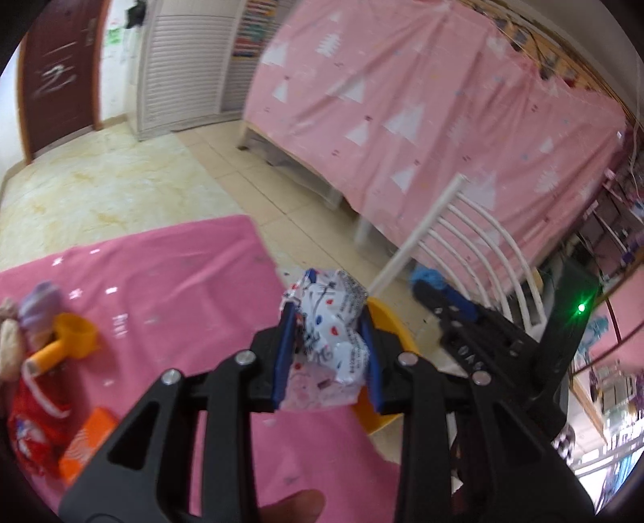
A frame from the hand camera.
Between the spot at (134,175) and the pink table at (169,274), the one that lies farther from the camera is the spot at (134,175).
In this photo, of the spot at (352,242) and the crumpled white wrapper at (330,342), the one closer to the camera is the crumpled white wrapper at (330,342).
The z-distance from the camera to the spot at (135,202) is 1.1 metres.
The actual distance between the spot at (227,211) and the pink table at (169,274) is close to 1.2 metres.
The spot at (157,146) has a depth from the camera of 1.5 metres.
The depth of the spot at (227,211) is 1.3 metres.
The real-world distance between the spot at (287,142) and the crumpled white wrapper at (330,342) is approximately 1.6 metres.
